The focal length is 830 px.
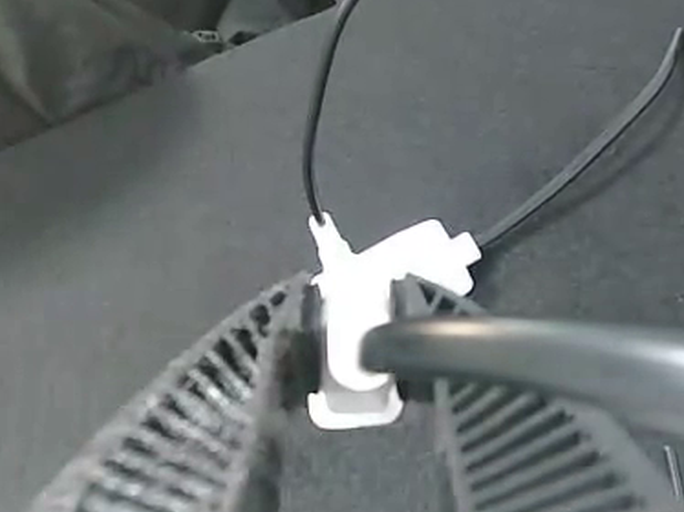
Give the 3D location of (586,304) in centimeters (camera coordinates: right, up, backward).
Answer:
(8.2, -1.6, -27.4)

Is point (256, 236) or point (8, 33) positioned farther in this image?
point (8, 33)

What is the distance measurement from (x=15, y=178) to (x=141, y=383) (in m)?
0.20

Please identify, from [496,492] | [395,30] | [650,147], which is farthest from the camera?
[395,30]

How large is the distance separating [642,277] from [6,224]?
341mm

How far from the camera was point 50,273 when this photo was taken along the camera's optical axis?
421mm

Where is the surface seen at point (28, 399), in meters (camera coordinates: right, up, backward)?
(-0.134, -0.061, -0.377)

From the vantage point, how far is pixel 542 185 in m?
0.31

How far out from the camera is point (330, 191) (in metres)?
0.36

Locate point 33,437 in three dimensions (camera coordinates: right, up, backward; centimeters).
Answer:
(-12.6, -7.4, -36.1)

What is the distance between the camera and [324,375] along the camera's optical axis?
12.9 cm

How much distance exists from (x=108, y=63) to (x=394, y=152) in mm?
189

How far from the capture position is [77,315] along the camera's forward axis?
0.39 m

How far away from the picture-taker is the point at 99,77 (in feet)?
1.51

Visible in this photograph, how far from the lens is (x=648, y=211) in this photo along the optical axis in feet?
0.93

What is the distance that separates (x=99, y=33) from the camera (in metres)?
0.45

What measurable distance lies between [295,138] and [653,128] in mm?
168

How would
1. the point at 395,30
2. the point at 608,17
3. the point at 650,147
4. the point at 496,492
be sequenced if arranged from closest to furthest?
the point at 496,492, the point at 650,147, the point at 608,17, the point at 395,30

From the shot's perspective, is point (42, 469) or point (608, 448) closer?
point (608, 448)

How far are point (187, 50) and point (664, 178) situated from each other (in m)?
0.30

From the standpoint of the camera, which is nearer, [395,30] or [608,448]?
[608,448]

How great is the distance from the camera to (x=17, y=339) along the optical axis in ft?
1.32
